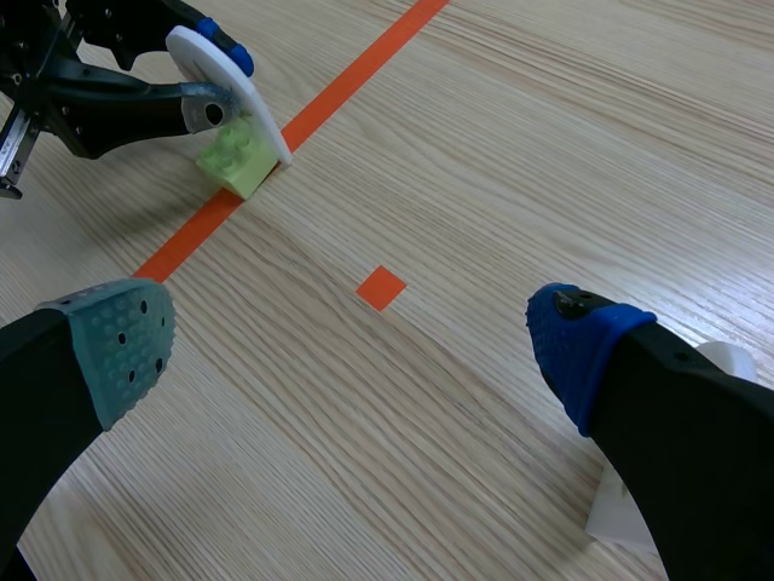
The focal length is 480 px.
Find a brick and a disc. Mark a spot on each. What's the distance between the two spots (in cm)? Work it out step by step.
Brick: pixel (237, 155), depth ≈ 26.9 cm
Disc: pixel (226, 74), depth ≈ 23.1 cm
Offset in the image plane ≈ 3.0 cm
Depth offset = 26.9 − 23.1 = 3.8 cm
Distance = √(offset in the image plane² + depth offset²) = √(3.0² + 3.8²) = 4.8 cm
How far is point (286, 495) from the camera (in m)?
0.215
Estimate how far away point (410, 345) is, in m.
0.234
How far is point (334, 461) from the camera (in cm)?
21.7
